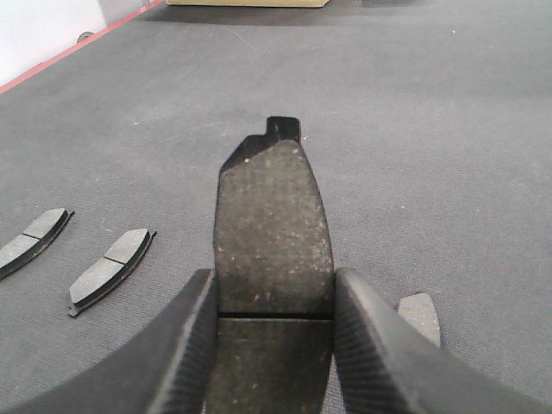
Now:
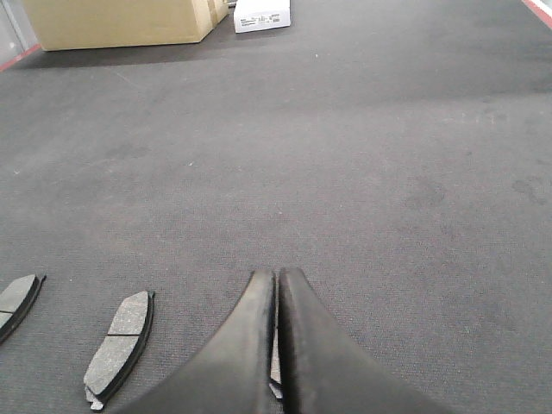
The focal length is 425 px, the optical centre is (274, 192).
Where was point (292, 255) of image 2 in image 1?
[415, 259]
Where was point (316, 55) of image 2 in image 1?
[454, 31]
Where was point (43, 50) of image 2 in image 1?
[166, 3]
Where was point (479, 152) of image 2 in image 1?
out of view
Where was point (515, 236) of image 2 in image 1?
out of view
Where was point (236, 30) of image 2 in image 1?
out of view
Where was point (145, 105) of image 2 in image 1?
[261, 69]
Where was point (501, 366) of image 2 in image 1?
out of view
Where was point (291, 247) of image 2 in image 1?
[413, 248]
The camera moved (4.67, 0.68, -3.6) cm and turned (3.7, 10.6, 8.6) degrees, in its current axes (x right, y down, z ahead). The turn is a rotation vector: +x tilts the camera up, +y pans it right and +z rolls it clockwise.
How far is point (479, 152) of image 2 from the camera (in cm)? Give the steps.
Match in image 1: out of view, so can't triangulate
Depth ≈ 54.8 cm
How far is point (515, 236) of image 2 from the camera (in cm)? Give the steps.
Match in image 1: out of view, so can't triangulate
Depth ≈ 42.7 cm
